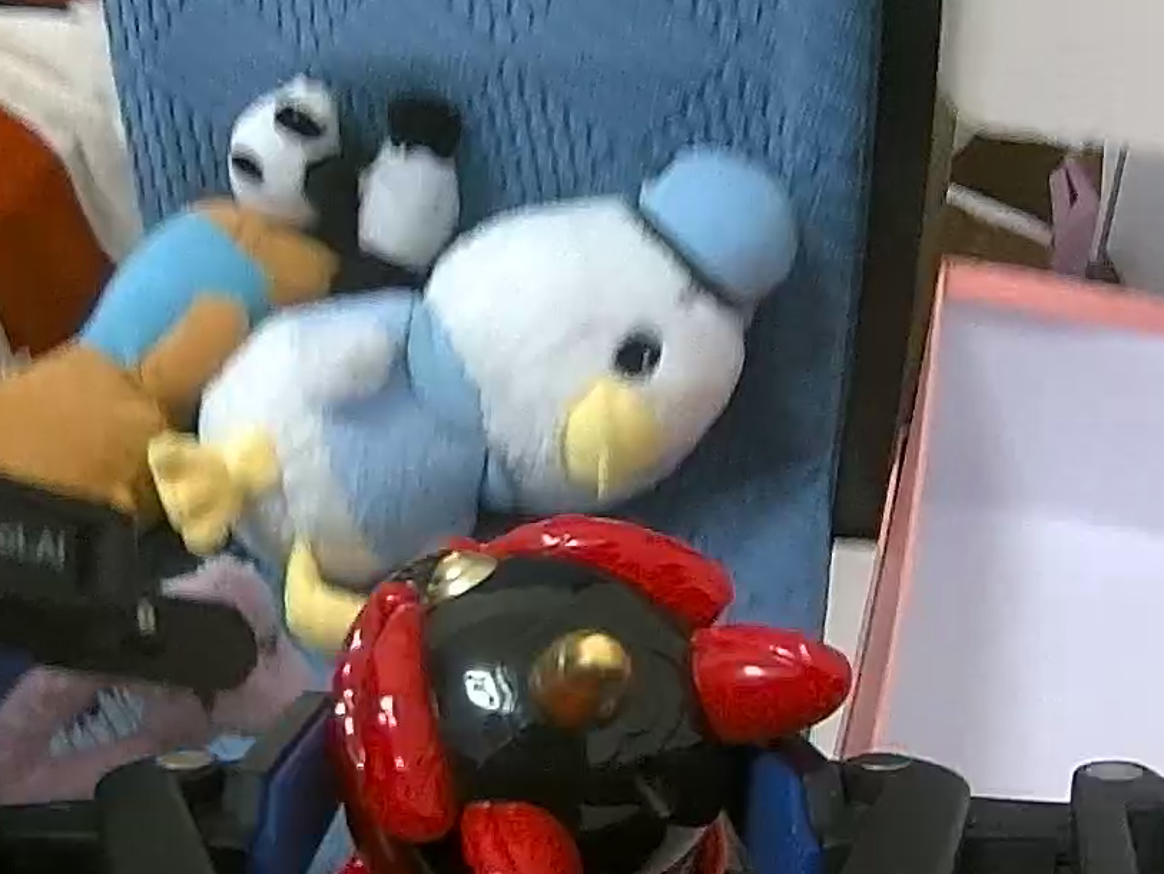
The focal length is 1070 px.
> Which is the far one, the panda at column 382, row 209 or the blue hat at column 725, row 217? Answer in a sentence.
The panda is more distant.
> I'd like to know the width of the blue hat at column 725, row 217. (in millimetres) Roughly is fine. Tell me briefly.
Something like 60 mm.
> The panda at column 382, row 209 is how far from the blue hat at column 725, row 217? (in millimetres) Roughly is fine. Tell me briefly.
roughly 147 mm
